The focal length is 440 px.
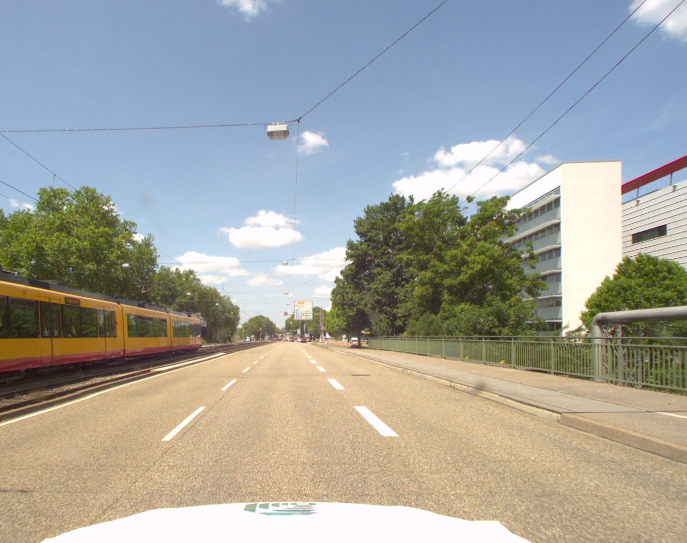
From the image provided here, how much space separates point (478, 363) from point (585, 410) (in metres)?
12.1

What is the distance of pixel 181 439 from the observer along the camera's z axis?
5999mm

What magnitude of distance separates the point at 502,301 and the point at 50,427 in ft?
97.2

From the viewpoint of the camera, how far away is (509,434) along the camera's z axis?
6.91 m

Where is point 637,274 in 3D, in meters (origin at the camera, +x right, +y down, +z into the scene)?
(23.50, 0.60, 40.93)

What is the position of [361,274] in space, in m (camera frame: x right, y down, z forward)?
(1.52, 0.40, 48.31)

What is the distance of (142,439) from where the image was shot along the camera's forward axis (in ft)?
19.4

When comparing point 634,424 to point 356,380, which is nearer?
point 634,424

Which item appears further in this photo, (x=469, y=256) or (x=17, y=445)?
(x=469, y=256)

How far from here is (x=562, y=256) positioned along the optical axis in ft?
220

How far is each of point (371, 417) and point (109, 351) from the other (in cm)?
1718

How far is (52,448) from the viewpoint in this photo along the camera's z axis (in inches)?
209

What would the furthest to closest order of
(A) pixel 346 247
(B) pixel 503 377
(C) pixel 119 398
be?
(A) pixel 346 247
(B) pixel 503 377
(C) pixel 119 398

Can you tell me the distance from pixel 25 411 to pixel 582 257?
6973 cm

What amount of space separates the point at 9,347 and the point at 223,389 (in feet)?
23.4

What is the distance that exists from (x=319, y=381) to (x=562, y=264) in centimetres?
6078

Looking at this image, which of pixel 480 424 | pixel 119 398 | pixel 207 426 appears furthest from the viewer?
pixel 119 398

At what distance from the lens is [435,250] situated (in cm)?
3875

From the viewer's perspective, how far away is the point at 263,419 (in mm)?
7718

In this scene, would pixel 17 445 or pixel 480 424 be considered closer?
pixel 17 445

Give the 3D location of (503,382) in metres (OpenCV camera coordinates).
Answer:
(4.28, 3.04, 12.73)

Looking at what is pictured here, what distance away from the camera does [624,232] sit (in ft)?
221

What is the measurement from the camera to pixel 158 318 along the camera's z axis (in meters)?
28.8
